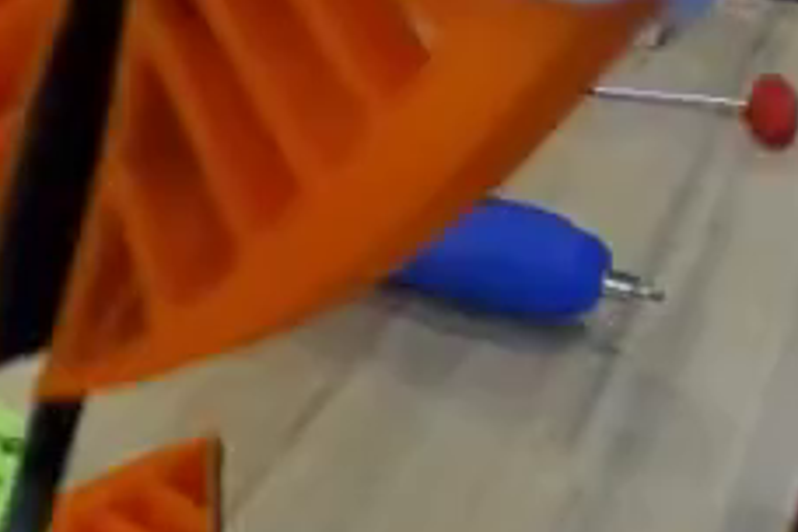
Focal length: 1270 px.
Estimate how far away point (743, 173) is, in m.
0.659
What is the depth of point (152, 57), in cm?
12.4
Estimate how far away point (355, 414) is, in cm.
48.0
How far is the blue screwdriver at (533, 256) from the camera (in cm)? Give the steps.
Actual size ≈ 4.3 cm
Opposite edges: (521, 317), (542, 211)
Size in the image = √((542 - 521)² + (317 - 211)²) = 108 px
Depth = focal length × actual size / size in the image = 1270 × 4.3 / 108 = 50.6 cm
